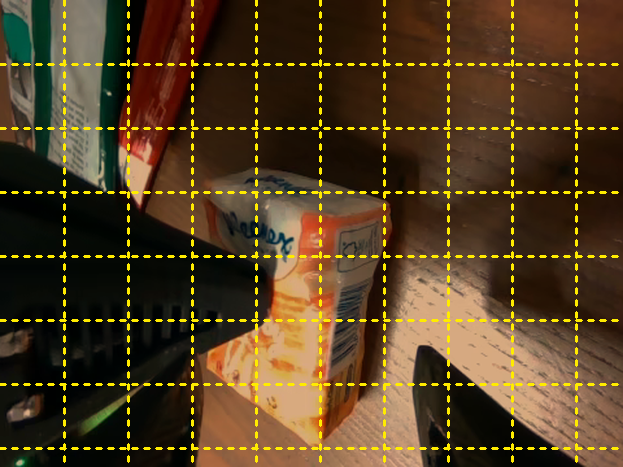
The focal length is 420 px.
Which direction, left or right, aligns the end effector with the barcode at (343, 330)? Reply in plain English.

The barcode at (343, 330)? right.

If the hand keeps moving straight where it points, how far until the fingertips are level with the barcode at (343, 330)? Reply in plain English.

Around 0.8 inches forward.

